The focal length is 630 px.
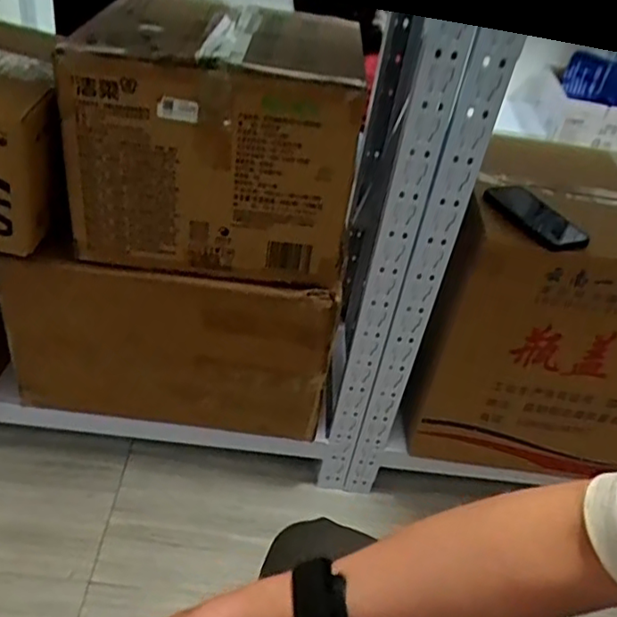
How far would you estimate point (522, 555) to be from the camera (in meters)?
0.375

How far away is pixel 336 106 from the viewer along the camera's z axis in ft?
2.525

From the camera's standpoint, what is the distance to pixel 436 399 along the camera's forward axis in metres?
1.037

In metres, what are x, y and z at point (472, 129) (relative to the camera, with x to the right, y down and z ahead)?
(0.196, -0.214, 0.759)

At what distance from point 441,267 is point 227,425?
477 millimetres

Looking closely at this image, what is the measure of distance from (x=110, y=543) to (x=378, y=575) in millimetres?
789

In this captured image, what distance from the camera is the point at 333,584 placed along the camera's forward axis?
414 mm

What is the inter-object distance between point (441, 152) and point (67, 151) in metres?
0.480

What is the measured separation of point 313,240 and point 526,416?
465 millimetres

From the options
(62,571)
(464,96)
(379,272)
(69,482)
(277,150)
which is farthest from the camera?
(69,482)

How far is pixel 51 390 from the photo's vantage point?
1.064 meters

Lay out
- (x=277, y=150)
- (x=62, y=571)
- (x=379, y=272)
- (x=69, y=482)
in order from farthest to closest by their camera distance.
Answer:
(x=69, y=482)
(x=62, y=571)
(x=379, y=272)
(x=277, y=150)

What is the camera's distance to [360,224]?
51.34 inches

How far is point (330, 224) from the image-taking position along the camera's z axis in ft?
2.894

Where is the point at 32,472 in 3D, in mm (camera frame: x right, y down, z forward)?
(-505, 300, 1145)

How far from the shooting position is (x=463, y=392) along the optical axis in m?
1.021

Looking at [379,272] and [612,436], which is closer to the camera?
[379,272]

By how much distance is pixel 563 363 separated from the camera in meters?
0.971

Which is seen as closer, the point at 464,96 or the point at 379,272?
the point at 464,96

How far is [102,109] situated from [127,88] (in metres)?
0.044

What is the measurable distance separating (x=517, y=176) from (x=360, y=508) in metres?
0.660

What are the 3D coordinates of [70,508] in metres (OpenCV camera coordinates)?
(-0.417, 0.351, 1.098)

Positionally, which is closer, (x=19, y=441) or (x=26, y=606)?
(x=26, y=606)
